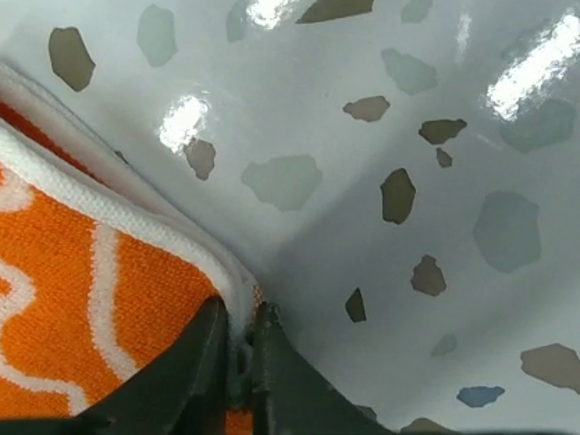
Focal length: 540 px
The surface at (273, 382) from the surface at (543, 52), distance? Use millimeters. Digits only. 91
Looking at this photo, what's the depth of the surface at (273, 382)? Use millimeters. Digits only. 88
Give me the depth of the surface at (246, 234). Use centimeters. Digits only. 14.5
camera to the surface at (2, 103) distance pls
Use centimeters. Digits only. 13.3
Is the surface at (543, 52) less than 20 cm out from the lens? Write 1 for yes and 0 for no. 1
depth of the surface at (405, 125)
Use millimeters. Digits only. 129
